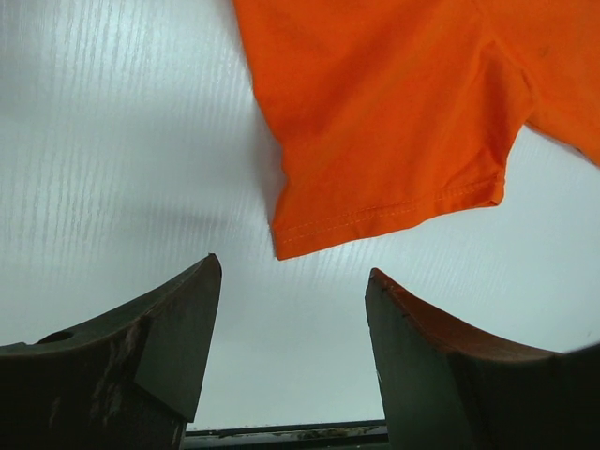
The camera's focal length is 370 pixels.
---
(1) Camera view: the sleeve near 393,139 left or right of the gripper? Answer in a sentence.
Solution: I'm going with right.
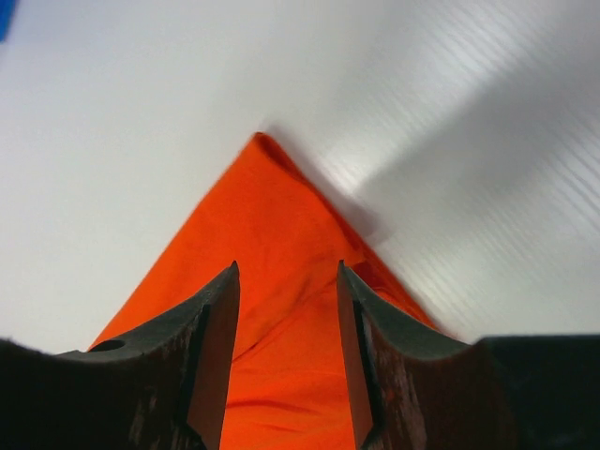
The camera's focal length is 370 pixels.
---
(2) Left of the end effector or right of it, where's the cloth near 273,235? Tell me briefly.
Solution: Left.
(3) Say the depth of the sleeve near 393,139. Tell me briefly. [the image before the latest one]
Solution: Estimated at 8.3 inches.
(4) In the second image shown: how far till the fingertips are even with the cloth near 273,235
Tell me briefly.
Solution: 2.5 inches ahead.
